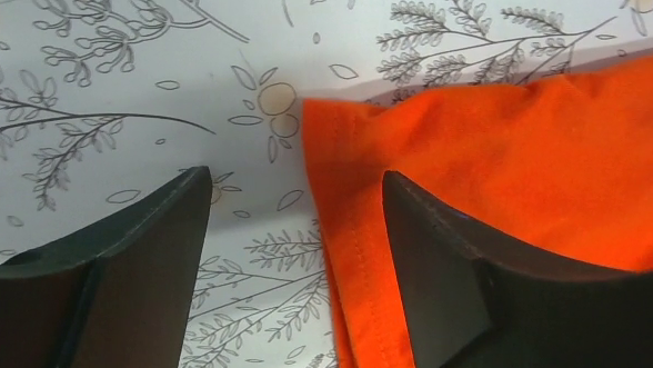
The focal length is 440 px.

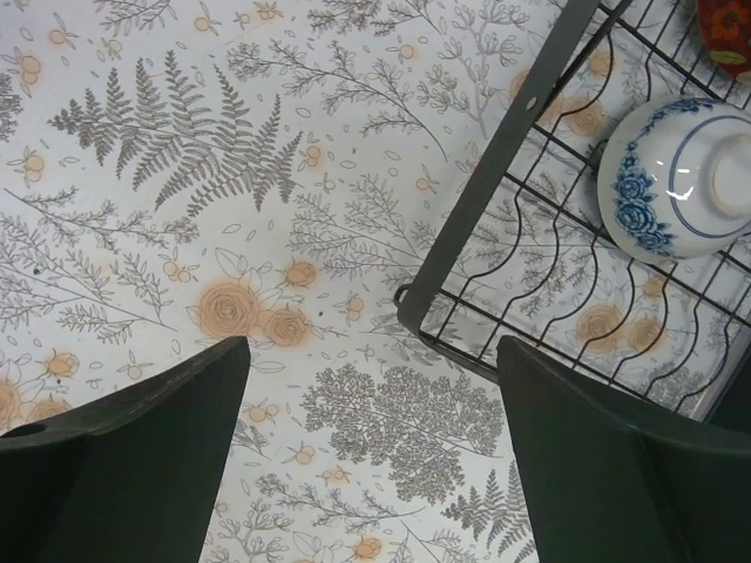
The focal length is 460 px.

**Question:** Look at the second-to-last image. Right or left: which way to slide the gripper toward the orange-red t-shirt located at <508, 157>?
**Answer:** right

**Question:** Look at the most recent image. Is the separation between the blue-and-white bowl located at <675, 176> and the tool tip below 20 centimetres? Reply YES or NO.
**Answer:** NO

